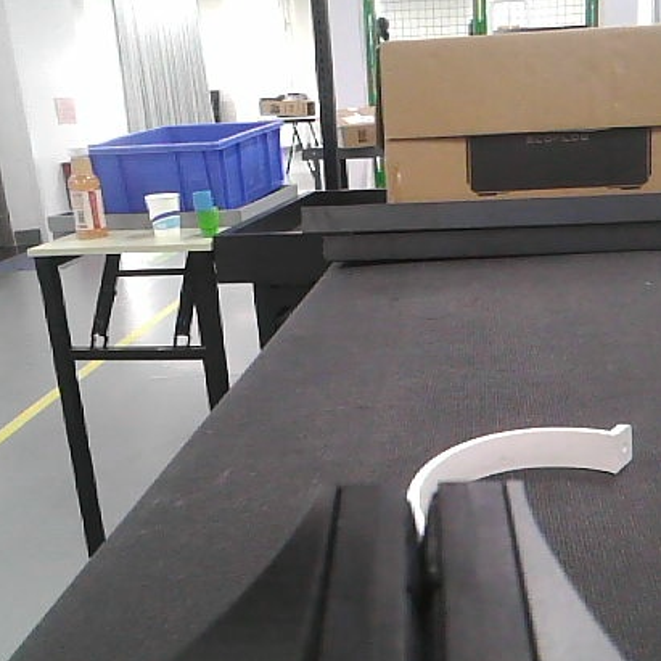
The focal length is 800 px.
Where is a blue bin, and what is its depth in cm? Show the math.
Position in the image: (234, 160)
Edges: (95, 173), (281, 162)
Size in pixels = √((281 - 95)² + (173 - 162)²) = 186 px
Actual size ≈ 45.0 cm
Depth = focal length · actual size / size in pixels = 800 · 45.0 / 186 = 193.5 cm
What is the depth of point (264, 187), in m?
1.946
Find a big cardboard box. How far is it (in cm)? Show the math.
Position in the image: (576, 111)
Edges: (558, 31), (565, 195)
Size in pixels = √((565 - 558)² + (195 - 31)²) = 164 px
Actual size ≈ 21.8 cm
Depth = focal length · actual size / size in pixels = 800 · 21.8 / 164 = 106.3 cm
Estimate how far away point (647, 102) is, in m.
1.052
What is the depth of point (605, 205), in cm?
106.4
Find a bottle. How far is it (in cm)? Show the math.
Position in the image: (208, 216)
Edges: (200, 192), (213, 235)
Size in pixels = √((213 - 200)² + (235 - 192)²) = 45 px
Actual size ≈ 9.0 cm
Depth = focal length · actual size / size in pixels = 800 · 9.0 / 45 = 160.0 cm
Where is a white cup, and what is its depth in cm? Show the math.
Position in the image: (164, 206)
Edges: (163, 193), (163, 237)
Size in pixels = 237 - 193 = 44 px
Actual size ≈ 9.0 cm
Depth = focal length · actual size / size in pixels = 800 · 9.0 / 44 = 163.6 cm
